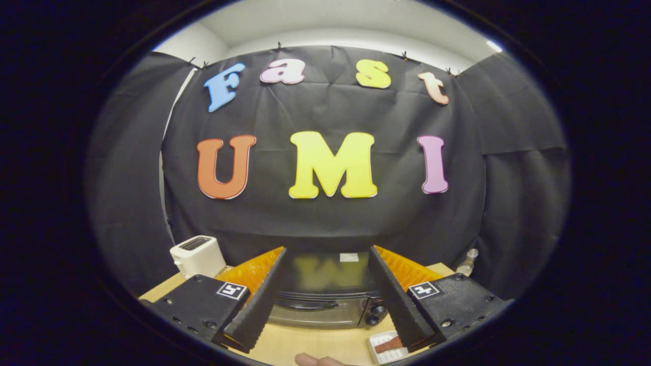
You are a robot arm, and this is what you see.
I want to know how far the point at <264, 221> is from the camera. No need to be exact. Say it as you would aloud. Sixty centimetres
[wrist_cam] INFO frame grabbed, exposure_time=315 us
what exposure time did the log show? The log shows an exposure time of 315 us.
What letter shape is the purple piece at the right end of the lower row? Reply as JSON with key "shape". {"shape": "letter I"}
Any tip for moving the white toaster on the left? Grip it by the sides, keep it upright.
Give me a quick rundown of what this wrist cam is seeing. It's a fisheye view of a tabletop in front of a black curtain with big colorful letters hung on it. Two orange-lined gripper fingers with square markers reach in from the sides. Between and around them are a dark, boxy appliance and a white toaster, and a few fingertips show at the bottom edge.
